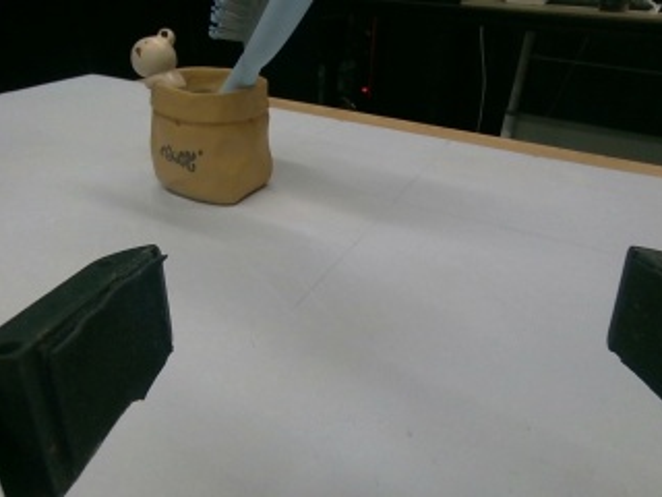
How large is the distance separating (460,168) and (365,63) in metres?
1.802

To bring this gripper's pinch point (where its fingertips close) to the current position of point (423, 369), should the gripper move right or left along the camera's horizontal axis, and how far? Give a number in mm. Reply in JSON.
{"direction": "right", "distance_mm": 26}

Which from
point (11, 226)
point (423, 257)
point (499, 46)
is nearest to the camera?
point (423, 257)

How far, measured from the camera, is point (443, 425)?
0.553 feet

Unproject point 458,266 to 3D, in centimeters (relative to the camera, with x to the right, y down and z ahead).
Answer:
(7.4, 1.0, 25.7)

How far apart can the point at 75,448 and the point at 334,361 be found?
5.50 inches

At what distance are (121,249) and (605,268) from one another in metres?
0.286

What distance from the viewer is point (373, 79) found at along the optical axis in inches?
79.25

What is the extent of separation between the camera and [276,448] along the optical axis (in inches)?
6.31

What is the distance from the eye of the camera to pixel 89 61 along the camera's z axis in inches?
53.86

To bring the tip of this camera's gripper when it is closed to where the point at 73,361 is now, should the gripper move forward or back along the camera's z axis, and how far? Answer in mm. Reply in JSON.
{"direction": "back", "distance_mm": 50}

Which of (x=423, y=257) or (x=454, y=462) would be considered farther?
(x=423, y=257)

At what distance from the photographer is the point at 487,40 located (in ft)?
4.977

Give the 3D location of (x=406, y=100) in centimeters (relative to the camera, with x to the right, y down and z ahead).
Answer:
(31.1, -60.6, 183.0)

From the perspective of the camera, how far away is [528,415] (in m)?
0.172

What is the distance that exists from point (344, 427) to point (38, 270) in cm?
19.2

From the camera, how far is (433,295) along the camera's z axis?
0.235 m

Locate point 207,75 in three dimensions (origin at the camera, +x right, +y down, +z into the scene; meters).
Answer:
(-0.089, -0.125, 0.329)

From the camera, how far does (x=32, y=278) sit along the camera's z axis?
243mm

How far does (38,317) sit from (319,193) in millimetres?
277

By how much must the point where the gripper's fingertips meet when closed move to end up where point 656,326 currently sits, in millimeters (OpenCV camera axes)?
(43, 7, -36)

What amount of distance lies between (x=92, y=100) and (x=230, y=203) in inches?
12.95

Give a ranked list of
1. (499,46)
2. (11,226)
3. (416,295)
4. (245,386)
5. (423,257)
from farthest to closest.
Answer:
(499,46) > (11,226) > (423,257) > (416,295) > (245,386)

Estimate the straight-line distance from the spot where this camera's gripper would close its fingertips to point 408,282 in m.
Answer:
0.135

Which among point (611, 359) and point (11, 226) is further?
point (11, 226)

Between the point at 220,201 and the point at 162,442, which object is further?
the point at 220,201

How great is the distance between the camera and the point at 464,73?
1606 mm
